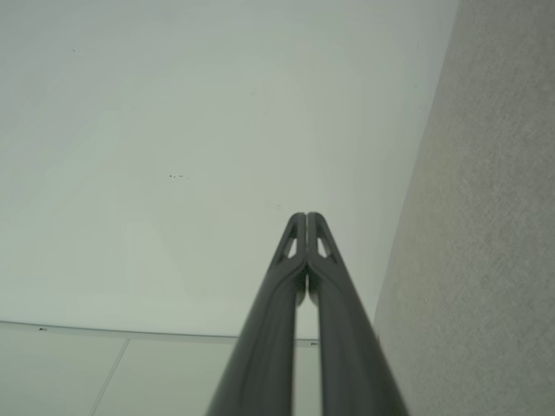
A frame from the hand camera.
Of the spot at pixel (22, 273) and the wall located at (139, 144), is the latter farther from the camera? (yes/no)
No.

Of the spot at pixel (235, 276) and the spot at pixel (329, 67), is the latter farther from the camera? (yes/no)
No.

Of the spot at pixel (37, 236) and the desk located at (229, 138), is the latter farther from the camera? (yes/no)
No.

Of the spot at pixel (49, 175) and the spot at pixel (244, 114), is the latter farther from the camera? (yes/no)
No.

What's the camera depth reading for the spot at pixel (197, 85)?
Roughly 58.5 cm.

